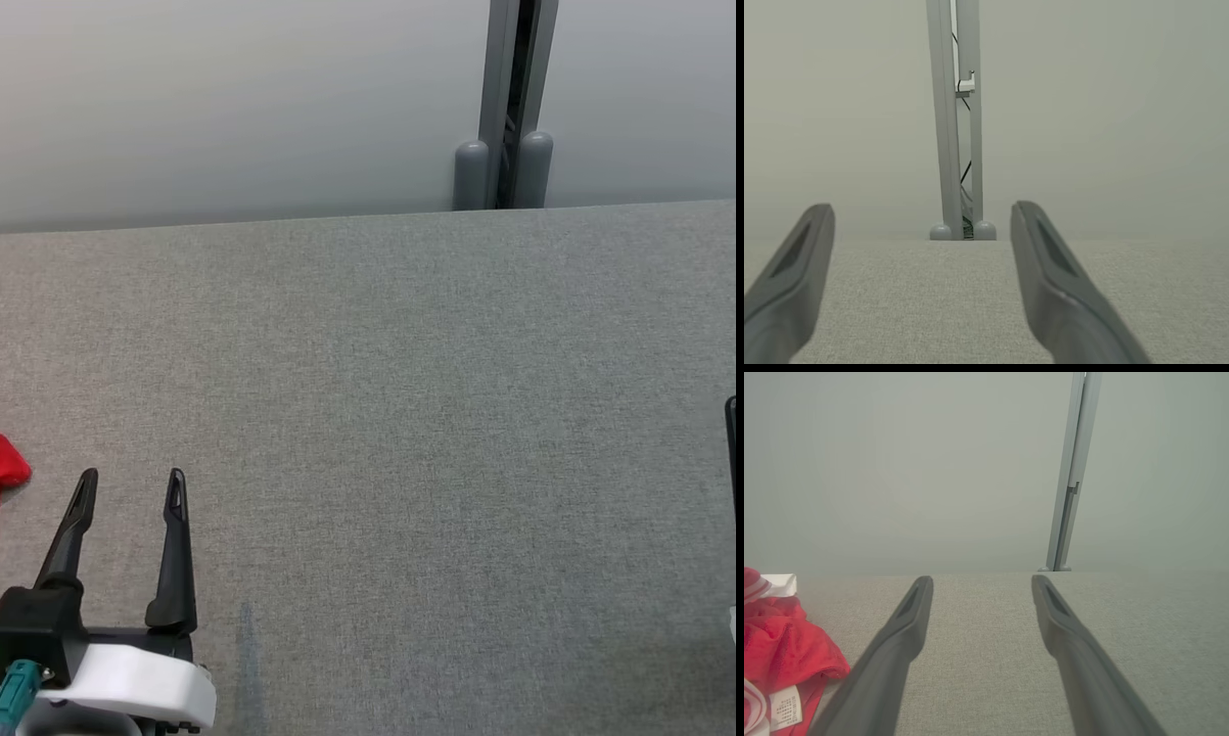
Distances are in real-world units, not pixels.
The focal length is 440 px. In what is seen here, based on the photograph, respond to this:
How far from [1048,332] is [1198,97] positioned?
667 mm

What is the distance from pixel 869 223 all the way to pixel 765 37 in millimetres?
342

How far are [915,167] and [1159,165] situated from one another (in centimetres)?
37.1

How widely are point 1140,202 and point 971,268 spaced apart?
0.416 metres

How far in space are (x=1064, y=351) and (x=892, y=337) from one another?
259 millimetres

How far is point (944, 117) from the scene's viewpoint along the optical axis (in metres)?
0.677

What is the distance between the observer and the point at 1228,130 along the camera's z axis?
0.690 meters

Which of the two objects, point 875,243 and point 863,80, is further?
point 863,80

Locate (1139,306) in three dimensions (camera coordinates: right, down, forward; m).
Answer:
(0.114, 0.094, 0.368)

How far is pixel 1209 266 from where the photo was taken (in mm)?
430

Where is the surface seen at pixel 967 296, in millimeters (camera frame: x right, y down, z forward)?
(-17, 92, 367)

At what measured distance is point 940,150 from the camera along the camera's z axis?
2.285 ft

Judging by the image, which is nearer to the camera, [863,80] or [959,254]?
[959,254]

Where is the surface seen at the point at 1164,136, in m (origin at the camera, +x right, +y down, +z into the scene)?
(0.259, -0.068, 0.696)

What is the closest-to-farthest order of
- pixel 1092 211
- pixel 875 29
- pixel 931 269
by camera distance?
pixel 931 269, pixel 875 29, pixel 1092 211

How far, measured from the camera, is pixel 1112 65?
65.5 cm

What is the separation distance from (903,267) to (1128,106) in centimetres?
43.6

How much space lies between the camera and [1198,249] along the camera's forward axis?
1.507ft

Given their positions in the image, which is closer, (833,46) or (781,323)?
(781,323)

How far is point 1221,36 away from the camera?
0.637 meters

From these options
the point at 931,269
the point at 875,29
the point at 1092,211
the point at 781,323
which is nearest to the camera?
the point at 781,323

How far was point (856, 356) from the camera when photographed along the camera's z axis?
0.970 ft

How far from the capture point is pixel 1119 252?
449 mm
